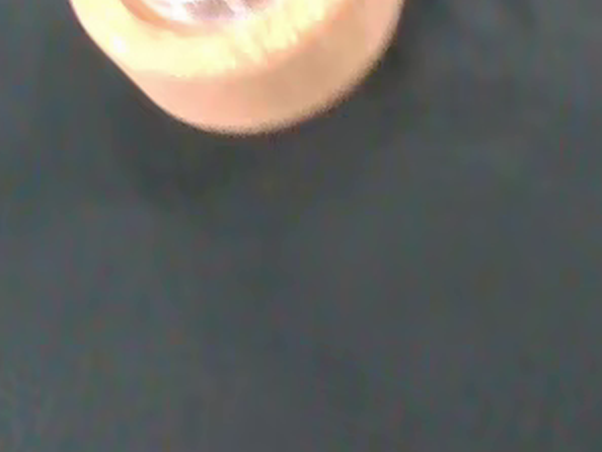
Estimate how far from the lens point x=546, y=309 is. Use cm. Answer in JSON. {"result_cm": 27.8}
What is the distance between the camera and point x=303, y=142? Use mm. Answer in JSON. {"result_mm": 313}
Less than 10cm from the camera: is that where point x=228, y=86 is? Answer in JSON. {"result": false}
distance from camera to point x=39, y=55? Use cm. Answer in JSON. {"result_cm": 34.6}
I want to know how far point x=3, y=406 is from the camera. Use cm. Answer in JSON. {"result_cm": 31.2}
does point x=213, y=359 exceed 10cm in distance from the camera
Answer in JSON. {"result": true}
